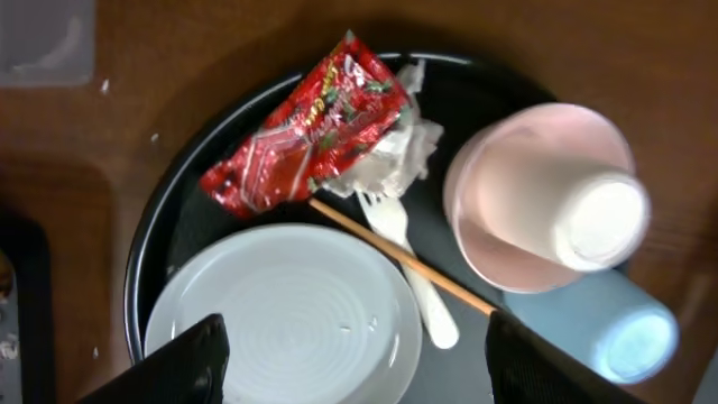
Operator: In the wrist view, how should the gripper be shifted to sit in line with the round tray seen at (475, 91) (inches)? No need to be exact. Positive means right and up.
Robot: (3, 1)
Operator: How far must the end effector move forward until its tips are level with the plate seen at (310, 296) (inches)? No need to be exact.
Robot: 5
Operator: Is the red wrapper within a radius of 3.3 inches around the gripper fingertips?
Robot: No.
Operator: Determine if the end effector, advanced 10 inches along its pointing direction, would still be short of the fork.
Robot: No.
Operator: How far ahead of the fingertips is the round tray, measured along the gripper's pointing direction (inches)? No need to be exact.
Robot: 7
Operator: So is the plate seen at (310, 296) left of the fingers, or right of them?
Robot: left
